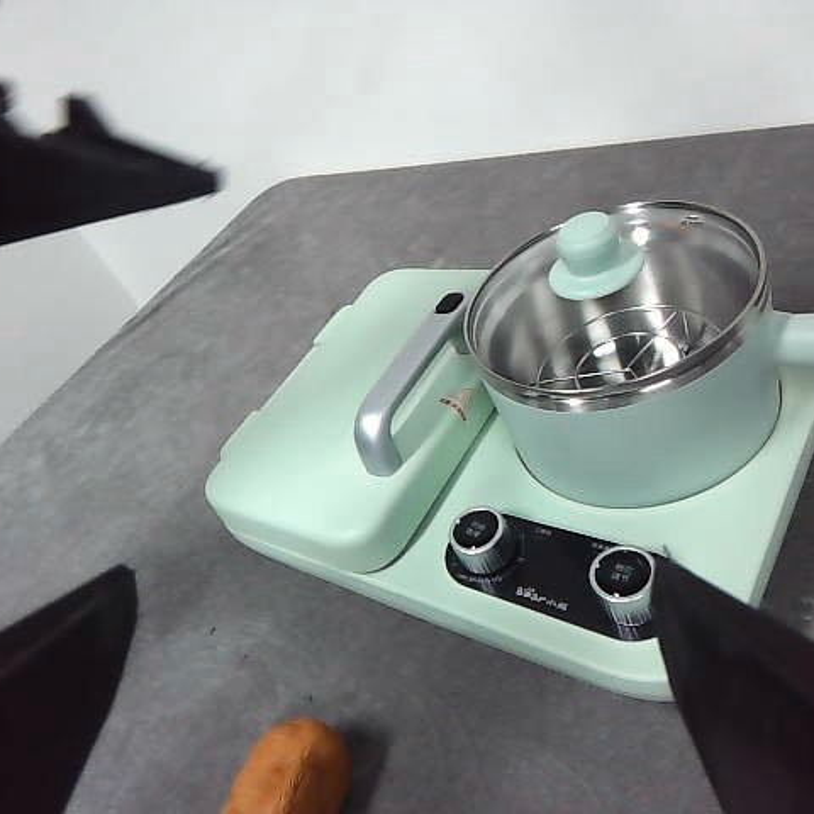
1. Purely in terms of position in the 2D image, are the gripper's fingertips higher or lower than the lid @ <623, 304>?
lower
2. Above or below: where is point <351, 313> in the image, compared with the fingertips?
above
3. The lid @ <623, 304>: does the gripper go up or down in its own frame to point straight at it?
down
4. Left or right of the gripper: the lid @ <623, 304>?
right
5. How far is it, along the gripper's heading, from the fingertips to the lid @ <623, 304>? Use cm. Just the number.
31.0
